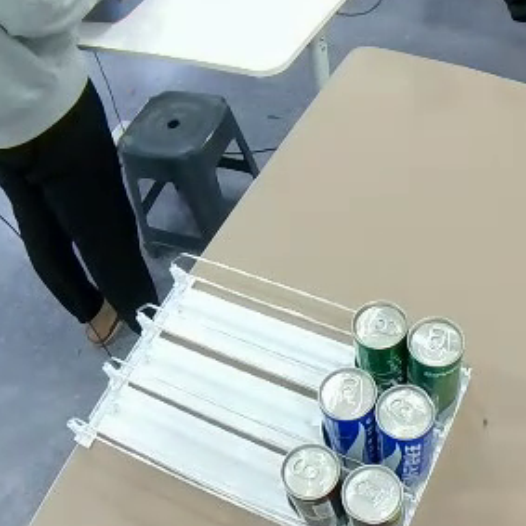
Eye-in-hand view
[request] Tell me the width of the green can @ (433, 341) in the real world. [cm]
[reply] ~4.7 cm
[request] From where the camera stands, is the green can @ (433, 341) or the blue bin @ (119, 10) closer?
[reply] the green can
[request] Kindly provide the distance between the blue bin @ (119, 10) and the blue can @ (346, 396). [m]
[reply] ~1.033 m
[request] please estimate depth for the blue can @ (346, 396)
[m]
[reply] ~0.577 m
